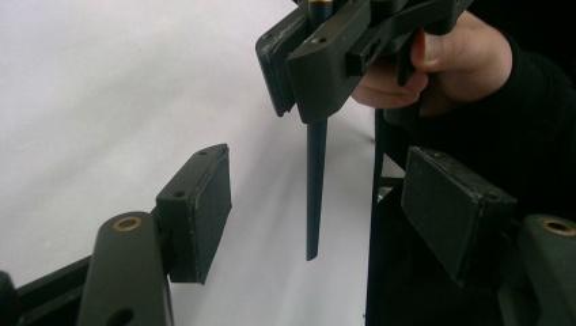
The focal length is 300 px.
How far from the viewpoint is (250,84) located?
27.2 centimetres

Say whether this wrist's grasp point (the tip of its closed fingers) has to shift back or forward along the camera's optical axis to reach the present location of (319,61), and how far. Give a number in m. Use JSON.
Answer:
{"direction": "back", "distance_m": 0.031}

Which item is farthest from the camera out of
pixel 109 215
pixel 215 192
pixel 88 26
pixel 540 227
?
pixel 88 26

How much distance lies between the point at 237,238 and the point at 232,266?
0.058ft

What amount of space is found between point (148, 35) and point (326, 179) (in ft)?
0.614

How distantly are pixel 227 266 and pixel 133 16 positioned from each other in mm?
208

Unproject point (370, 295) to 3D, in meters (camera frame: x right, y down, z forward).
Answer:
(0.061, 0.098, 0.219)

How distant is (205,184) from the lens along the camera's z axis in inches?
3.17

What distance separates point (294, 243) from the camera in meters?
0.202

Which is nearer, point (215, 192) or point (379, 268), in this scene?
point (215, 192)

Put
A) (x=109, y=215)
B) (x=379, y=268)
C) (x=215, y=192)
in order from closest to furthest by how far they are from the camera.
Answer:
1. (x=215, y=192)
2. (x=109, y=215)
3. (x=379, y=268)

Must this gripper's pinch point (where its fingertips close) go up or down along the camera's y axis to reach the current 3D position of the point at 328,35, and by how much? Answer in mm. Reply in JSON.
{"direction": "up", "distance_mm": 38}

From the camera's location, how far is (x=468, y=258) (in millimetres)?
77

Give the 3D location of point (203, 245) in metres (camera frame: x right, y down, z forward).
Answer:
(-0.023, 0.022, 0.078)

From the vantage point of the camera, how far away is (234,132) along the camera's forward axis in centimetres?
22.7

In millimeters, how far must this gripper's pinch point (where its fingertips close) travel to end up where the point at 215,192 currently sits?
40

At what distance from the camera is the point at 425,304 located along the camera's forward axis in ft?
0.740

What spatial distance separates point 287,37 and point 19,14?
189 millimetres

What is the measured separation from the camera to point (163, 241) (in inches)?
2.68

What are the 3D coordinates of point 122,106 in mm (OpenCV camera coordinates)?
(-103, -35, 183)

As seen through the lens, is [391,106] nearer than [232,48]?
Yes

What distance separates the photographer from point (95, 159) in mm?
156

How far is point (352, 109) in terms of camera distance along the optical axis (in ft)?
1.203

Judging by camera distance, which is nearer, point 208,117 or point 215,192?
point 215,192

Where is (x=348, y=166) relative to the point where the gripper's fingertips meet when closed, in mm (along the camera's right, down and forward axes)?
(50, 1, 182)

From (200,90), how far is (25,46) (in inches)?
4.08

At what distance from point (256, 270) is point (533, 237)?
141 mm
